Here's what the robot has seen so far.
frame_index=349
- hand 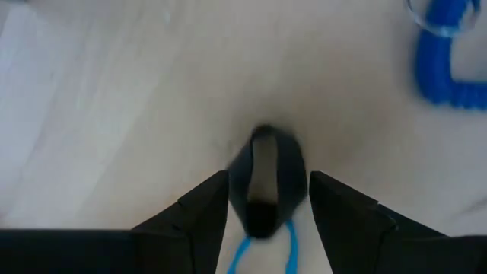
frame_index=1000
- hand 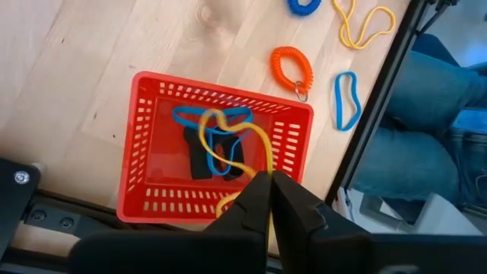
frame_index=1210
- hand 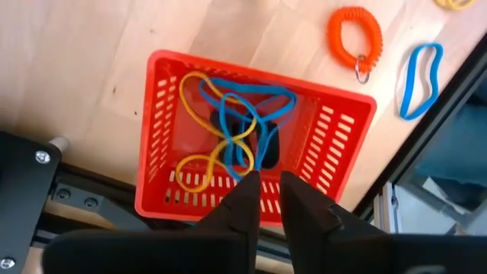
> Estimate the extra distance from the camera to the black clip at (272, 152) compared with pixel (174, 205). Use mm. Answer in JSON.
{"result_mm": 30}
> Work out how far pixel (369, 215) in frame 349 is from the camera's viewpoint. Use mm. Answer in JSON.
{"result_mm": 67}
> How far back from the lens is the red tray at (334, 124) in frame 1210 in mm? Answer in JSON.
{"result_mm": 205}
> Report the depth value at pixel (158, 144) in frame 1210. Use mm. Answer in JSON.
{"result_mm": 180}
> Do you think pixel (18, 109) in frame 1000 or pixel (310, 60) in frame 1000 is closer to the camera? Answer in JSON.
{"result": "pixel (18, 109) in frame 1000"}
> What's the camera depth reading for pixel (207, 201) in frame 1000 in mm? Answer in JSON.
{"result_mm": 234}
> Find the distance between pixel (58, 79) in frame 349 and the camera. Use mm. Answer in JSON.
{"result_mm": 139}
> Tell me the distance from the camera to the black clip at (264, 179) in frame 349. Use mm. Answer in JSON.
{"result_mm": 102}
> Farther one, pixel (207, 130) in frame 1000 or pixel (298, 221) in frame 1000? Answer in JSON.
{"result": "pixel (207, 130) in frame 1000"}
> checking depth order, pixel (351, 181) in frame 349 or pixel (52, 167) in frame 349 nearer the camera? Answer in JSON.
{"result": "pixel (351, 181) in frame 349"}
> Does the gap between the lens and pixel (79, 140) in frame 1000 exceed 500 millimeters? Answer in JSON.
{"result": false}
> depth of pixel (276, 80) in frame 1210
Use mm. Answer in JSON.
{"result_mm": 153}
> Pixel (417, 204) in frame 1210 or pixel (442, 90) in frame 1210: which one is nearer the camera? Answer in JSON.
{"result": "pixel (442, 90) in frame 1210"}
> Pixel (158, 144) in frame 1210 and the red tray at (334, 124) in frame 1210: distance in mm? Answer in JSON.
{"result_mm": 140}
